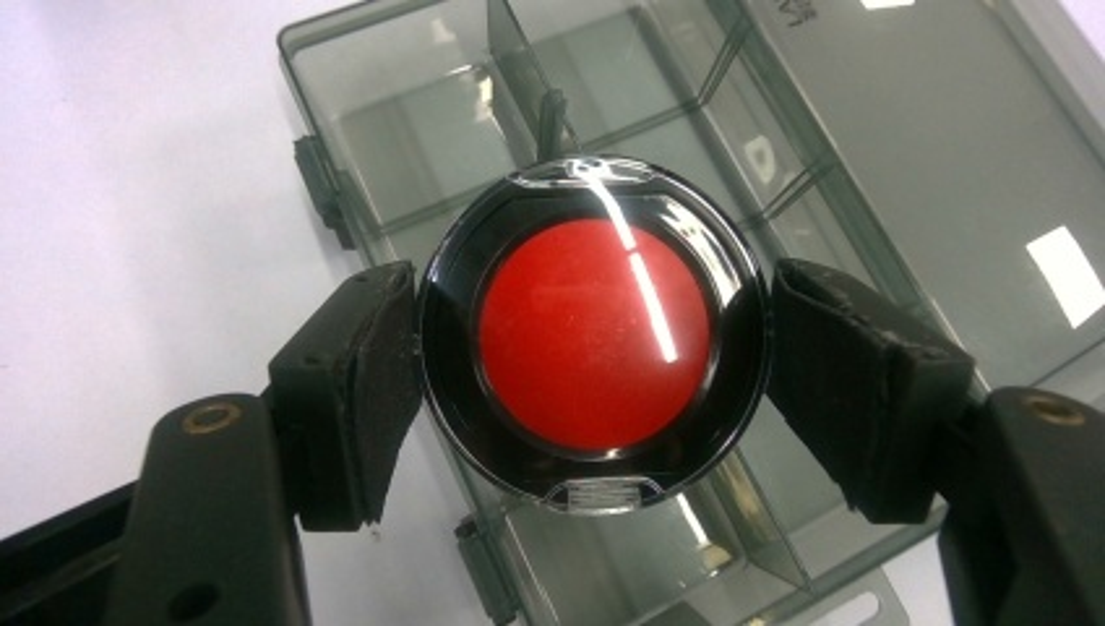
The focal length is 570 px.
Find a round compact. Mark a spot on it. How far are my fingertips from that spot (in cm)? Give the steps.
Where the fingertips would meet: pixel (596, 345), depth: about 11.2 cm
Round compact: pixel (598, 342), depth: about 8.4 cm
Forward = object depth - fingertip depth = 8.4 - 11.2 = -2.8 cm
Right of the fingertips: about -0.2 cm
Down from the fingertips: about -0.2 cm
Total distance = sqrt(forward^2 + right^2 + down^2) = sqrt((-2.8)^2 + (-0.2)^2 + (-0.2)^2) = 2.8 cm
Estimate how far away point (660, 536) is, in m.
0.17
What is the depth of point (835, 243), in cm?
18.7
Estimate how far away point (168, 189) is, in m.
0.19
